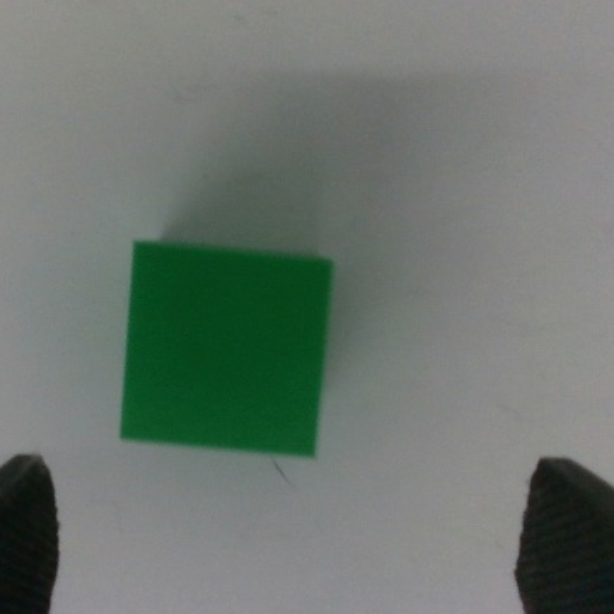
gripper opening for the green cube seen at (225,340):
4.8 centimetres
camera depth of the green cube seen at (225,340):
18.6 centimetres
